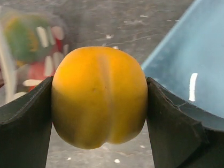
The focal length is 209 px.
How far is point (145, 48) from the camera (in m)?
0.37
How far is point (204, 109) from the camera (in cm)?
32.6
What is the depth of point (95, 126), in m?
0.11
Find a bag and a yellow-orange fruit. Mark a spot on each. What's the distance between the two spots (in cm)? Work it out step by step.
Bag: at (23, 50), depth ≈ 23.2 cm
Yellow-orange fruit: at (100, 104), depth ≈ 10.8 cm
Difference across the image ≈ 9.3 cm
Depth difference = 23.2 - 10.8 = 12.4 cm
Straight-line distance = sqrt(difference across the image^2 + depth difference^2) = sqrt(9.3^2 + 12.4^2) = 15.5 cm
